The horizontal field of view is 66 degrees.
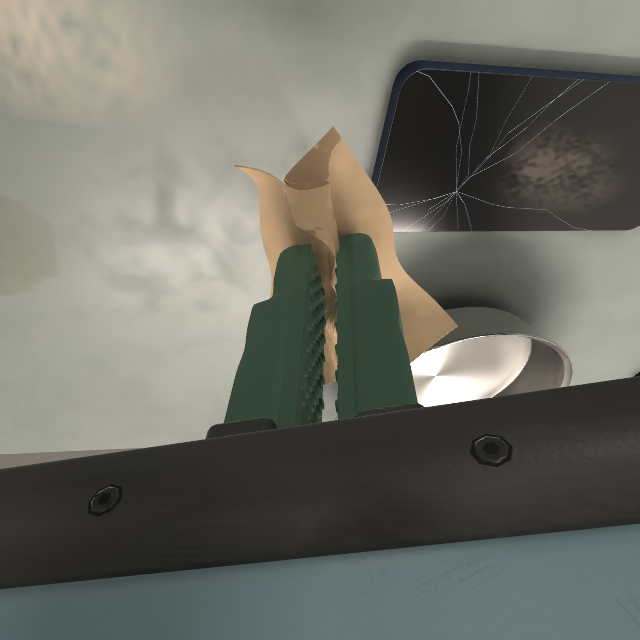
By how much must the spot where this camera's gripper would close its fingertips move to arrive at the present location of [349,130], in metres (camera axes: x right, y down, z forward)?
(0.008, -0.060, 0.045)

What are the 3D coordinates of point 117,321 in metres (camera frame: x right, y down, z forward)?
(-0.104, 0.001, 0.251)

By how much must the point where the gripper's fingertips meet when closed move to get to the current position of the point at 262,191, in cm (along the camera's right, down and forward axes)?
(-2.1, -2.2, -0.6)

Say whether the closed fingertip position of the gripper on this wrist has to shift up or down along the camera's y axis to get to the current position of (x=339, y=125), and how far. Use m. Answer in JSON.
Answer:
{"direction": "up", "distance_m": 0.061}

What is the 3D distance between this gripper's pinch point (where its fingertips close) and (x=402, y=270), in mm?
25

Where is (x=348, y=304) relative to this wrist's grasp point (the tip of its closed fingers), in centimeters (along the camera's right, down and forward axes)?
(0.3, 1.3, -3.7)

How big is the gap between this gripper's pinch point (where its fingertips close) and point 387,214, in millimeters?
25

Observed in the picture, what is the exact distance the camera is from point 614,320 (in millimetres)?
332

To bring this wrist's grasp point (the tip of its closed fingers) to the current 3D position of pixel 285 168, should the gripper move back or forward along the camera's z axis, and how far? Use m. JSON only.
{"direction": "forward", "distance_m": 0.052}

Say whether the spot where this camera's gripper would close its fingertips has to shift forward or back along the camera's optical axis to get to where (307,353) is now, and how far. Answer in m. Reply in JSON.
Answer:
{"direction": "back", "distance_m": 0.042}

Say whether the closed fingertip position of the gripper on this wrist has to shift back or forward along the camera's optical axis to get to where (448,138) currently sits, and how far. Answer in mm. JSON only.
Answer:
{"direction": "forward", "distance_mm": 46}

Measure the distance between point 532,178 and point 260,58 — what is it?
13.0 centimetres

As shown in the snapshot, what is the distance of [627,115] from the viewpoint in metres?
0.205

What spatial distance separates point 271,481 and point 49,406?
0.918 feet

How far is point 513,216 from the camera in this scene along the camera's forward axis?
0.235 m

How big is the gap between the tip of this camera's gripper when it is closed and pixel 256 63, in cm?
8.1

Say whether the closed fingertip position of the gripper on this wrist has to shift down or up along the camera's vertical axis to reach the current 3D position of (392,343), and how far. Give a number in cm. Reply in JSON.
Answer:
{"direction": "down", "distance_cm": 2.1}

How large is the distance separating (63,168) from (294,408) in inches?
6.05

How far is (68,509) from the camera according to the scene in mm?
66

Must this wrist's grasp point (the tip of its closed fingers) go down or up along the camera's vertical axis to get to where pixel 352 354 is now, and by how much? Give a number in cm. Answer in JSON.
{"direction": "down", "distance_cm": 2.3}
